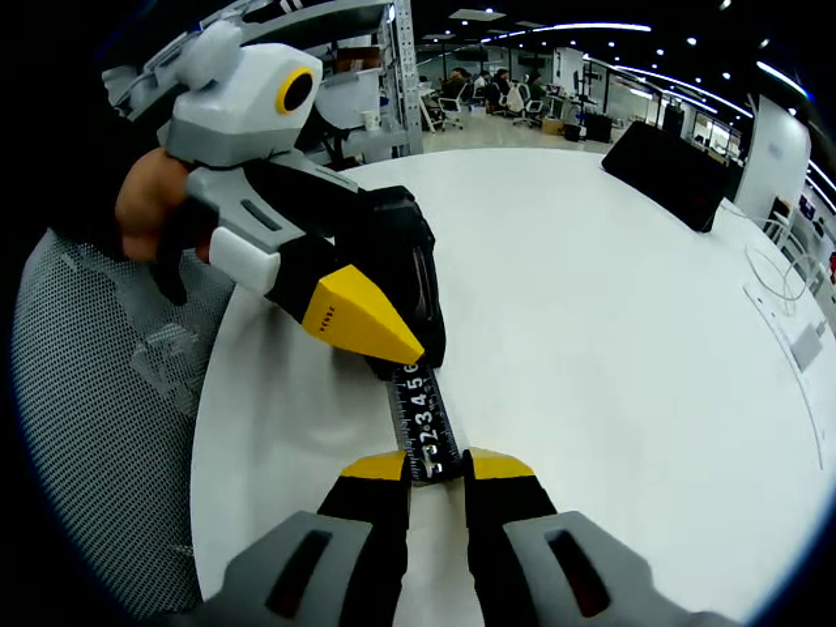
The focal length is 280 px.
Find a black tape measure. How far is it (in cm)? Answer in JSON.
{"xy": [419, 414], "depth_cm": 12.2}
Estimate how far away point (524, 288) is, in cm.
19.2
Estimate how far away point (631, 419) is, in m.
0.120
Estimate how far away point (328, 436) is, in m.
0.132
